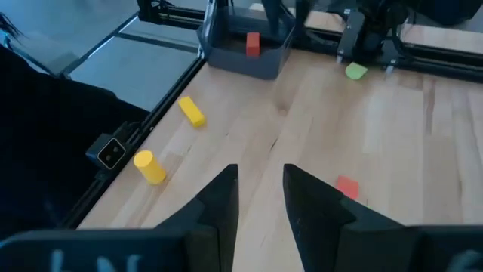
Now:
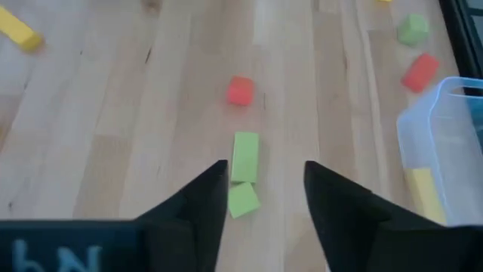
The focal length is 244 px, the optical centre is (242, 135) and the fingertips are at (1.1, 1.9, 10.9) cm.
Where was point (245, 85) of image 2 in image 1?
[351, 185]
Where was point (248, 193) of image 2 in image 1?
out of view
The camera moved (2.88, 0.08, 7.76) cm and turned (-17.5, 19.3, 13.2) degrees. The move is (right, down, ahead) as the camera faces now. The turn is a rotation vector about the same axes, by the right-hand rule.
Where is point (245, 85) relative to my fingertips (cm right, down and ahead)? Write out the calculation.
In image 1: (351, 185)
Lens distortion: small
Without the rotation = (351, 185) rotated by (17.5, -19.3, -13.2) degrees = (262, 94)
Disparity in x = 262 − 245 = 17 px
Pixels from centre = 262 − 242 = 20 px
Depth = (focal length × move right − pixels from centre × move ahead) ÷ disparity = (244 × 2.88 − 20 × 7.76) ÷ 17 = (702.72 − 155.2) ÷ 17 = 547.52 ÷ 17 = 32.2 cm
Right of the camera = (x − centre x) × depth ÷ focal length = (245 − 242) × 32.2 ÷ 244 = 0.4 cm
Down from the camera = (y − centre y) × depth ÷ focal length = (85 − 135) × 32.2 ÷ 244 = -6.6 cm
From the fingertips = (right, down, depth) − fingertips = (0.4, -6.6, 32.2) − (1.1, 1.9, 10.9) = (-0.7, -8.5, 21.3) cm
Between the fingers? no
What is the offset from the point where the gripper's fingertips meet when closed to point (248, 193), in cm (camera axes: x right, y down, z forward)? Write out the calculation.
In image 1: out of view, so can't triangulate
Estimated depth ≈ 27.3 cm
Right of the camera = (x − centre x) × depth ÷ focal length = (248 − 242) × 27.3 ÷ 244 = 0.7 cm
Down from the camera = (y − centre y) × depth ÷ focal length = (193 − 135) × 27.3 ÷ 244 = 6.5 cm
From the fingertips = (right, down, depth) − fingertips = (0.7, 6.5, 27.3) − (1.1, 1.9, 10.9) = (-0.4, 4.6, 16.4) cm
Between the fingers? no
